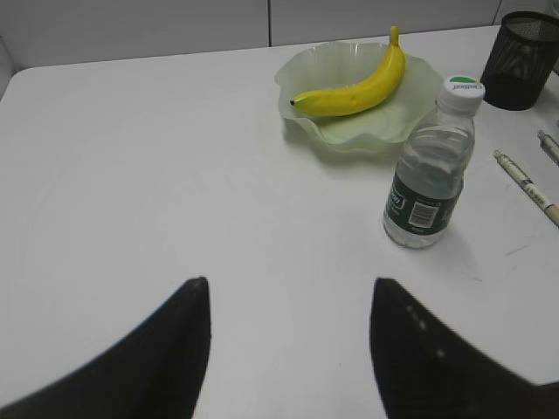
Is the spot at (483, 149) nearer than 700 millimetres to the camera or not?
yes
Please report the distance between the lens and the spot at (523, 373). In mm, please. Use a full sentence.
The spot at (523, 373) appears at a camera distance of 343 millimetres.
I need to know if the spot at (385, 189) is closer than 700 millimetres to the camera.
yes
As seen in the photo, which lies farther from the camera: the spot at (251, 322) or the spot at (375, 89)? Use a full sentence.
Between the spot at (251, 322) and the spot at (375, 89), the object deeper in the scene is the spot at (375, 89).
Compute the norm of the vector from the spot at (385, 189) to the spot at (523, 373). In mm, please. Use a full sentence.
From the spot at (385, 189) to the spot at (523, 373) it is 214 millimetres.
What distance is the spot at (10, 108) from the camera at in mm? Use a full sentence.
Relative to the camera, the spot at (10, 108) sits at a depth of 591 millimetres.
Quick one: depth of the spot at (454, 99) in mm? Use a full sentence.
The camera sees the spot at (454, 99) at a depth of 319 millimetres.
